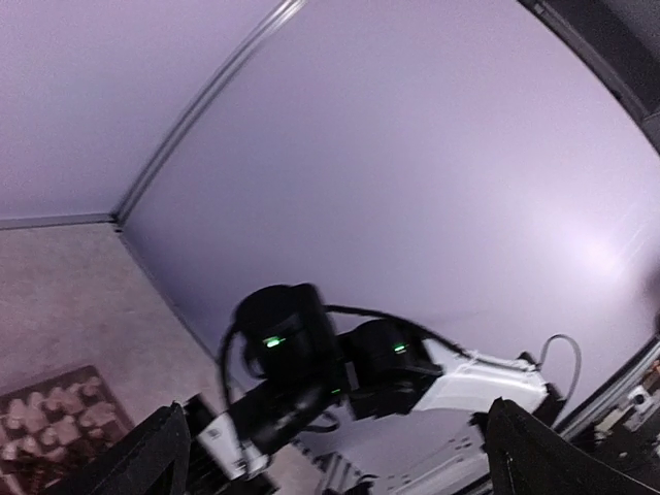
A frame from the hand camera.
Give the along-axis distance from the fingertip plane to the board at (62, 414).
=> About 6 in, forward only.
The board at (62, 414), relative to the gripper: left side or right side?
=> Left, judging by the image.
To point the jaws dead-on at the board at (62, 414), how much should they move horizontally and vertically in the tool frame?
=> Go 13 in to the left and 9 in down.
